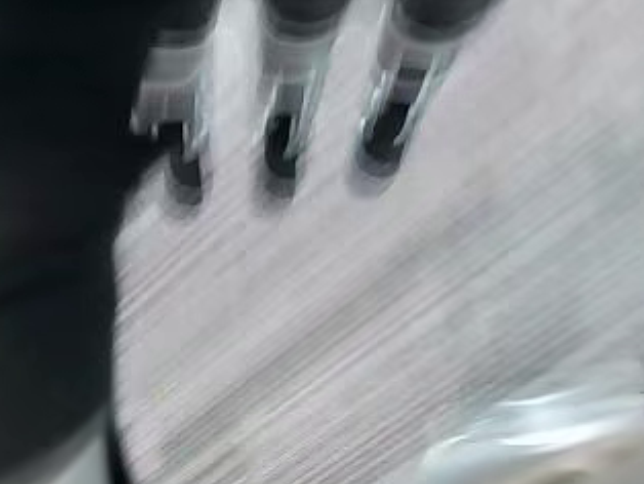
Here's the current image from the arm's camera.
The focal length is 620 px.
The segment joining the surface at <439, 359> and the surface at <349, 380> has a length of 8.6 cm.
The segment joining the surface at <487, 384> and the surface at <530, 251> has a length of 12.0 cm.
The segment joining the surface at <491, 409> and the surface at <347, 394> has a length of 12.6 cm.
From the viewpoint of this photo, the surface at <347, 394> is 59.5 cm away.
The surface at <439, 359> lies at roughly 57.3 cm from the camera.
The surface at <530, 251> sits 56.1 cm from the camera.
